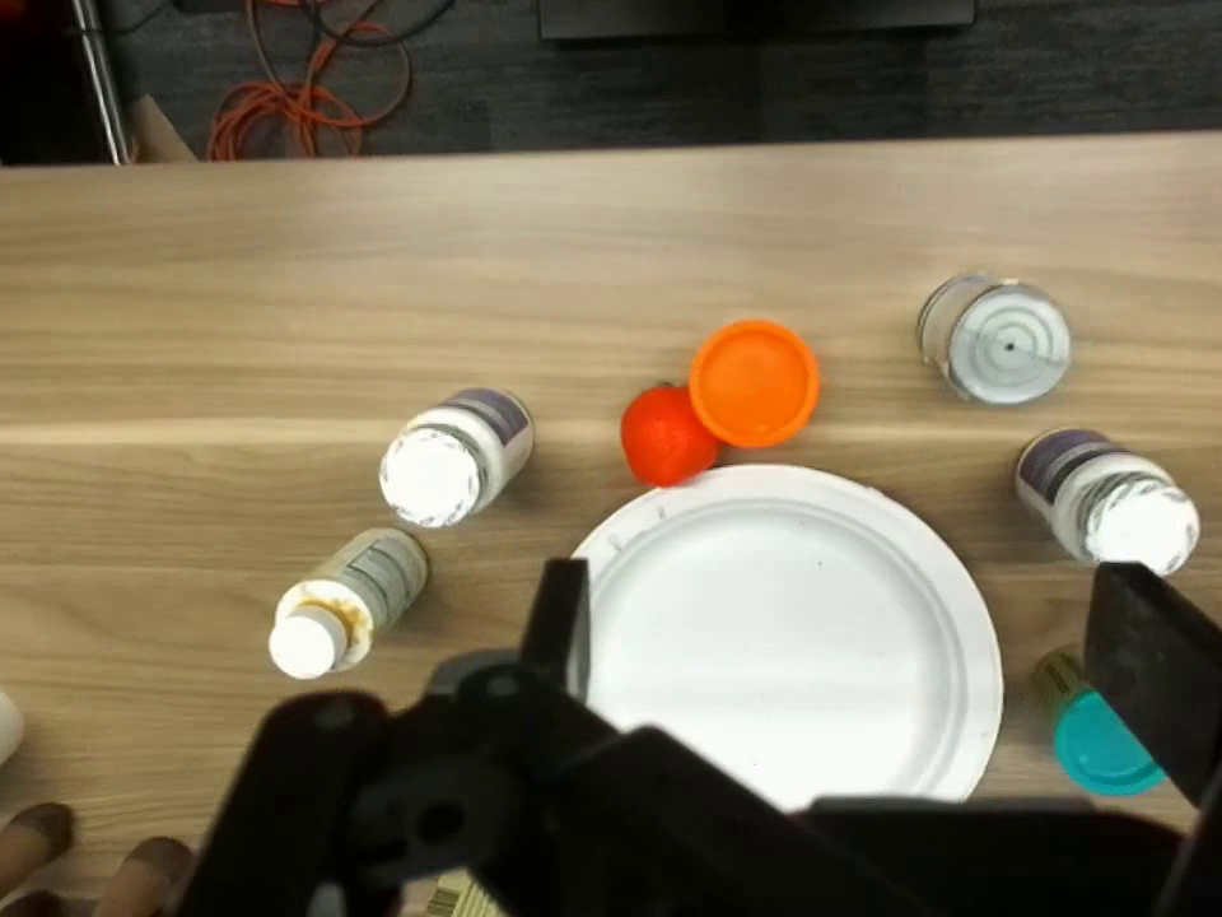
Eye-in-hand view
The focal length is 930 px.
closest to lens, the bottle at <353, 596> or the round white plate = bottle
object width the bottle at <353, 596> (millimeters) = 38
